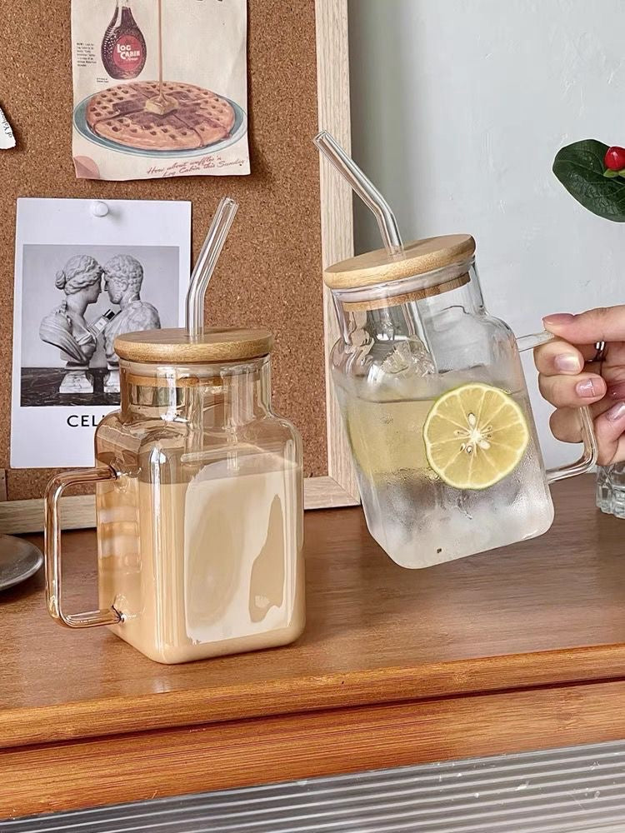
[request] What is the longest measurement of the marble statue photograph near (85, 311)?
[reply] I'd guess 166 mm.
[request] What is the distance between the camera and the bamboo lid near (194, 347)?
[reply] That's 600 mm.
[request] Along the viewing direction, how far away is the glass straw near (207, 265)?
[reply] I'd say 637 mm.
